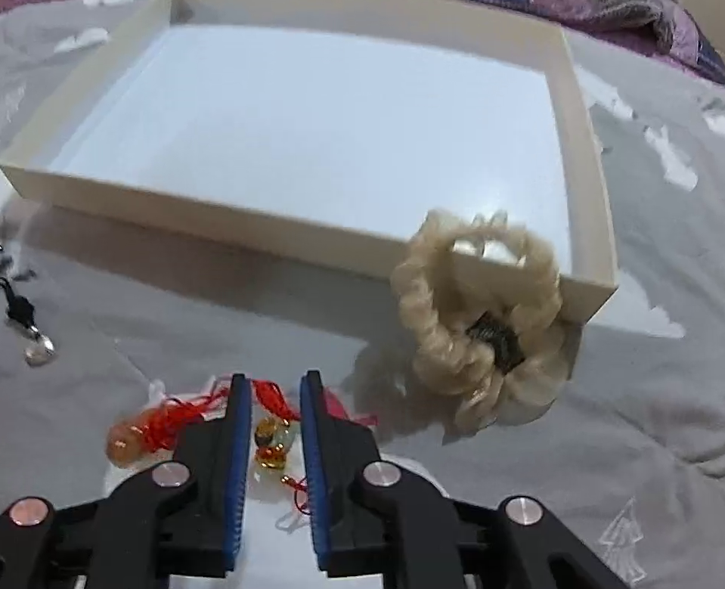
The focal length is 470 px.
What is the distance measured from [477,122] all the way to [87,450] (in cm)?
27.8

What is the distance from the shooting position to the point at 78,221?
0.220 meters

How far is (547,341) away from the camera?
190 mm

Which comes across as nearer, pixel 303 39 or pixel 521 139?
pixel 521 139

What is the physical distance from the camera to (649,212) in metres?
0.245

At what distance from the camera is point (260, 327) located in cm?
19.7

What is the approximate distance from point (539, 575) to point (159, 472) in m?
0.066

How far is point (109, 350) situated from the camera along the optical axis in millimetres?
186

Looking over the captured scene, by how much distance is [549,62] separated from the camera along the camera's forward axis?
0.989 feet

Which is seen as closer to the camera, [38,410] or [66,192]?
[38,410]

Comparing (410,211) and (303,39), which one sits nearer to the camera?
(410,211)

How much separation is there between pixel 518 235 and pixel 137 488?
147 millimetres

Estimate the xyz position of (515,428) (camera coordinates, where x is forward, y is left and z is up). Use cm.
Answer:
(18.2, -6.5, -5.5)

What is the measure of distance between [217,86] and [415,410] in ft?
0.794

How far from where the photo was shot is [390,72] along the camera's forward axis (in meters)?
0.296

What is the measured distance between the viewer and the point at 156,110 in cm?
26.9

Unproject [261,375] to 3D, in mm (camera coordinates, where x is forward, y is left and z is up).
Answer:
(187, 41, -34)
